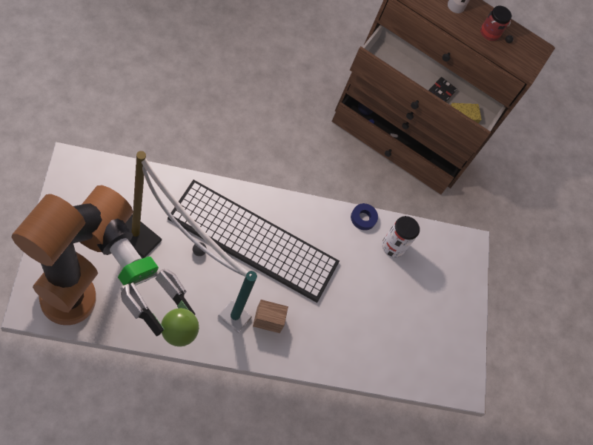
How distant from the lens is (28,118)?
10.388 ft

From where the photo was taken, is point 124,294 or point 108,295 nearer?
point 124,294

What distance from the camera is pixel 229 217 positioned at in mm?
2176

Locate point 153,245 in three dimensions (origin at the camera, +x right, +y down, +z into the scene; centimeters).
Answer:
(-35.3, 5.8, 210.5)

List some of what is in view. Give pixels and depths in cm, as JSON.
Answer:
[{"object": "block", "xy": [270, 316], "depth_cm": 203.8}]

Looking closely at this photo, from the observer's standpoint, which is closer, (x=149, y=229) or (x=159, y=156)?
(x=149, y=229)

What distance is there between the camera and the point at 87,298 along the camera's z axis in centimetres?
199.4

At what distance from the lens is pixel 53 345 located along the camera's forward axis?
2830 mm

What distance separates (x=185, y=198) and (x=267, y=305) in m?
0.360

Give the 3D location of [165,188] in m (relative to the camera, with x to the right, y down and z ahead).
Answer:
(-0.277, -0.073, 1.804)

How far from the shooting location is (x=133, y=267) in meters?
1.759

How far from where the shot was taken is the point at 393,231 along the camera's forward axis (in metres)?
2.152

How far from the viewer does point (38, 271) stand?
2.035m

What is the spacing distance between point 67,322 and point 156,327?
35.4 centimetres

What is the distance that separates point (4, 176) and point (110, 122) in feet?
1.446

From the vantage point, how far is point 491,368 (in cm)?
310.8

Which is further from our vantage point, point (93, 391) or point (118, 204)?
point (93, 391)

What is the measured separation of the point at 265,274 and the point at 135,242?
0.333 m
